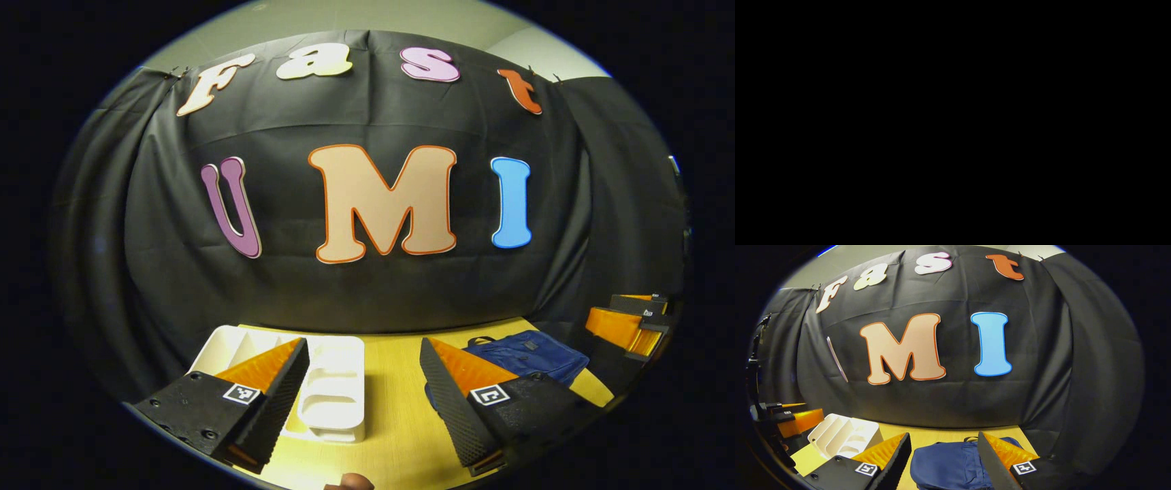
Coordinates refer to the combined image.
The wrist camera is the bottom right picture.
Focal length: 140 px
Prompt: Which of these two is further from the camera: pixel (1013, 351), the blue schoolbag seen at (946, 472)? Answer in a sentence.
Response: Measured from the camera, the farther of pixel (1013, 351) and the blue schoolbag seen at (946, 472) is pixel (1013, 351).

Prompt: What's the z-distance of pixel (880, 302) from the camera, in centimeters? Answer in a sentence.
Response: The distance from the camera to pixel (880, 302) is 52.7 cm.

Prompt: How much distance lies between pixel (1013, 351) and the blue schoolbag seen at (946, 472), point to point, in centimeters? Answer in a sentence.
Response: The direct distance between pixel (1013, 351) and the blue schoolbag seen at (946, 472) works out to 66.2 cm.

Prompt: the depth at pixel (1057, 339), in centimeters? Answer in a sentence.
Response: The range from the camera to pixel (1057, 339) is 57.9 cm.

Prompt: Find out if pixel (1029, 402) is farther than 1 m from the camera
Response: Nope.

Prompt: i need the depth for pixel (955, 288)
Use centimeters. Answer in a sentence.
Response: The camera is separated from pixel (955, 288) by 52.7 cm.

